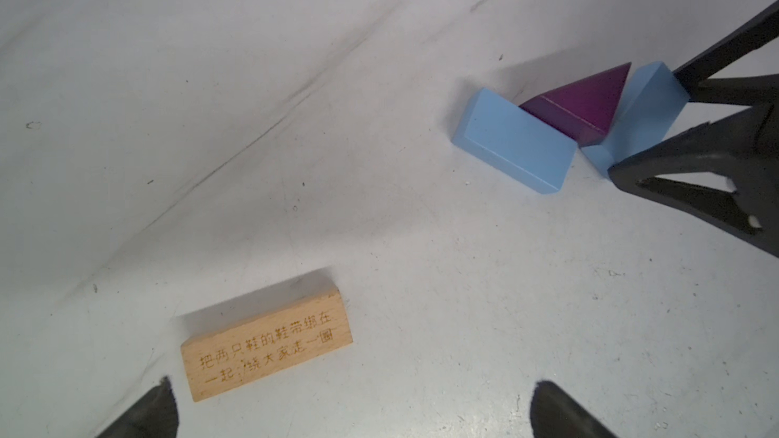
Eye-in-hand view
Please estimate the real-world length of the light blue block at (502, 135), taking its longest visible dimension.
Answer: 6 cm.
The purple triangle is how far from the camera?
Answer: 17 cm.
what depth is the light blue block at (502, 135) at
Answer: 18 cm.
